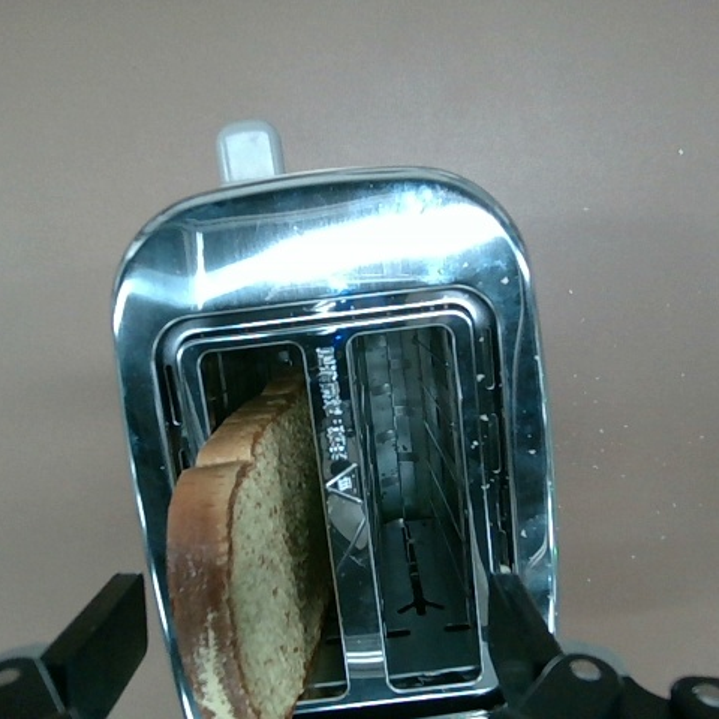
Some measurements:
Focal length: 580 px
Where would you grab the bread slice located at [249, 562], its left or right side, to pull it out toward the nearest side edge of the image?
left
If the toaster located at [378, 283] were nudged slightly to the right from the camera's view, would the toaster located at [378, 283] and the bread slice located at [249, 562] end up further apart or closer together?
further apart
